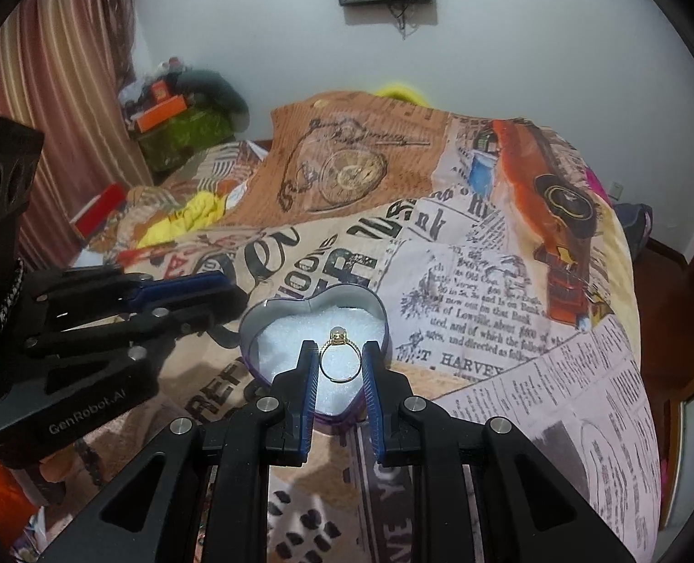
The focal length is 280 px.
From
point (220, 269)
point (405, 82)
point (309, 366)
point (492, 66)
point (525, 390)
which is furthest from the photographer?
point (405, 82)

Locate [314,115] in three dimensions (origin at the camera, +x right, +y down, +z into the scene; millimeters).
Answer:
(-65, -347, 512)

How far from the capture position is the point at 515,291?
0.210 m

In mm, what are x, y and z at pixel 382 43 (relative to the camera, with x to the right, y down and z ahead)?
(171, -1046, 907)

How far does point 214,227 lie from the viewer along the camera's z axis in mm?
490

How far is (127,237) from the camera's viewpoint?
0.649 meters

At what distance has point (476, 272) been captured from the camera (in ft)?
0.750

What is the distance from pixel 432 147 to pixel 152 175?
174.1 centimetres

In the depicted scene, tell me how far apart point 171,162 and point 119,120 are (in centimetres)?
52.4

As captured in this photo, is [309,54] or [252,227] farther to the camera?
[309,54]

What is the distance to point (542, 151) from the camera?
0.448 metres

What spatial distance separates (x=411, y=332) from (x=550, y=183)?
1.551ft

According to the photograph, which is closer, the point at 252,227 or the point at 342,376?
the point at 342,376

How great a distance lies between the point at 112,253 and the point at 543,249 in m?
1.009

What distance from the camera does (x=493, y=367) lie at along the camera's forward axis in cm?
17.5

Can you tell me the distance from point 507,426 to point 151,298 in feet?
0.507

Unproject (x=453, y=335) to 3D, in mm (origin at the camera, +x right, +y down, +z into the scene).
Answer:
(80, 41, 199)

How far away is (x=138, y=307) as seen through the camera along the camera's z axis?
4.31 inches

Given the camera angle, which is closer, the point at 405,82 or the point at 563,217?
the point at 563,217

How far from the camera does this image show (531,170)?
450mm

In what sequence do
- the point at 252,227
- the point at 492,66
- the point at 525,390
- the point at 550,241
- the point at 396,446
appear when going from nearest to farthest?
the point at 396,446
the point at 525,390
the point at 550,241
the point at 252,227
the point at 492,66

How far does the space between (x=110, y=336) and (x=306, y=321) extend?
137mm

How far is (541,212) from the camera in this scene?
0.405m
